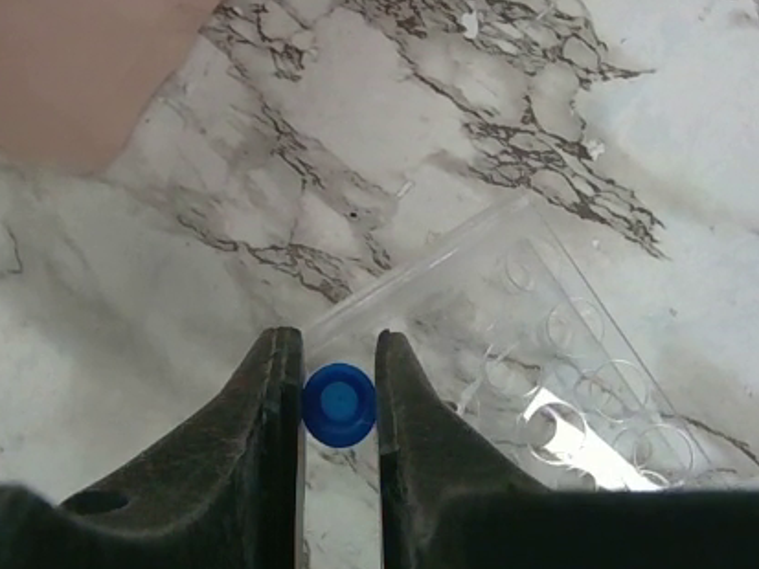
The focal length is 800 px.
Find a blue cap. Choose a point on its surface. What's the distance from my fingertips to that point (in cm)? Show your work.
Where the fingertips would meet: pixel (341, 348), depth ≈ 14.9 cm
Blue cap: pixel (335, 393), depth ≈ 12.6 cm
Ahead = object depth - fingertip depth = 12.6 - 14.9 = -2.3 cm
Right of the fingertips ≈ 0.0 cm
Down from the fingertips ≈ 0.4 cm
Total distance = √(ahead² + right² + down²) = √((-2.3)² + 0.0² + 0.4²) = 2.3 cm
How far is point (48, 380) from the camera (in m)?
0.236
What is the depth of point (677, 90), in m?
0.245
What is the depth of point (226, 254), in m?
0.241
